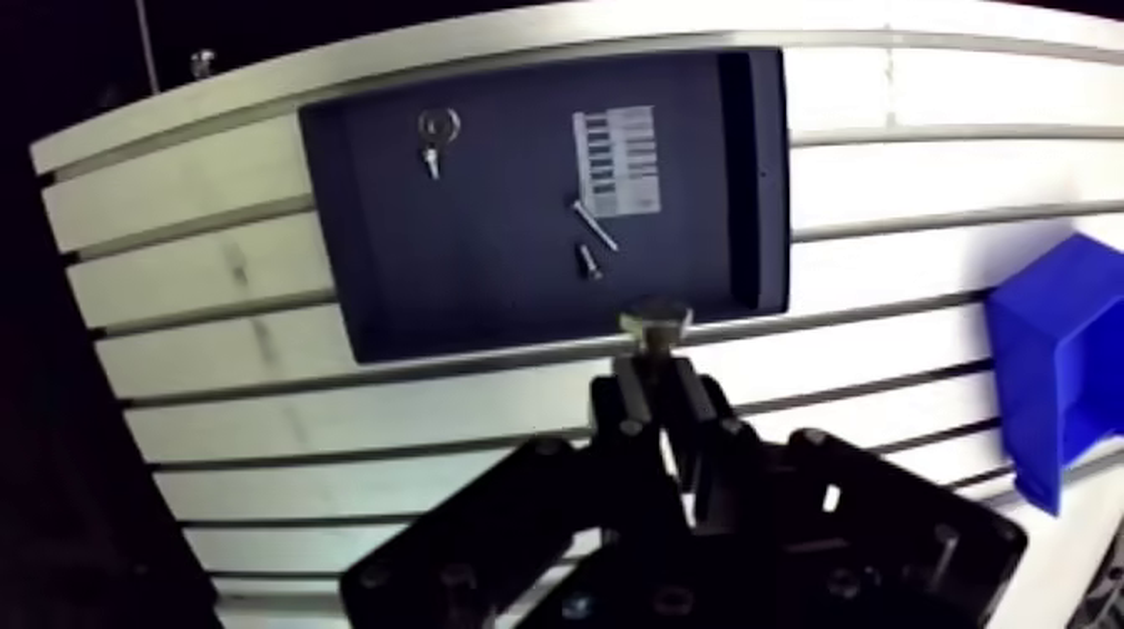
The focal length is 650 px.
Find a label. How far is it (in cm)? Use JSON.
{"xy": [616, 164], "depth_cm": 28.6}
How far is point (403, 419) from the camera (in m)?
0.347
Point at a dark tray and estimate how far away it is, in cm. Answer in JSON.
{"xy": [484, 251], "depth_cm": 30.2}
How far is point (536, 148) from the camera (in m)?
0.283
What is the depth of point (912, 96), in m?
0.274
